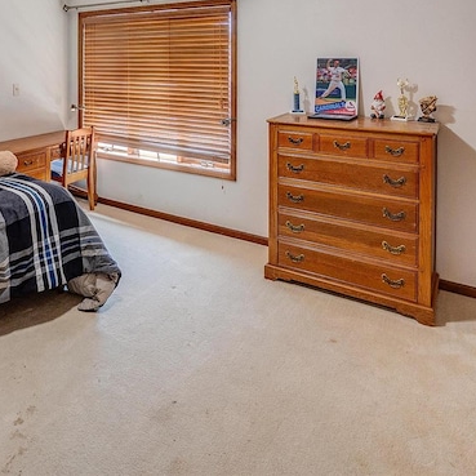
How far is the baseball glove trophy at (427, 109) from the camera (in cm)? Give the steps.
Edge pixels: (427, 96), (427, 122)
Physical span ≈ 16.0 cm
Span in pixels = 122 - 96 = 26 px
Focal length ≈ 500 px
Distance from the camera = focal length · physical span / span in pixels = 500 · 16.0 / 26 = 307.7 cm
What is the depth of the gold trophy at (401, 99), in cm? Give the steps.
Edge pixels: (405, 78), (401, 119)
Physical span ≈ 25.7 cm
Span in pixels = √((405 - 401)² + (119 - 78)²) = 41 px
Distance from the camera = focal length · physical span / span in pixels = 500 · 25.7 / 41 = 313.4 cm
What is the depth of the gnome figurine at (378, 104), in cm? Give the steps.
Edge pixels: (378, 90), (378, 118)
Physical span ≈ 18.0 cm
Span in pixels = 118 - 90 = 28 px
Distance from the camera = focal length · physical span / span in pixels = 500 · 18.0 / 28 = 321.4 cm
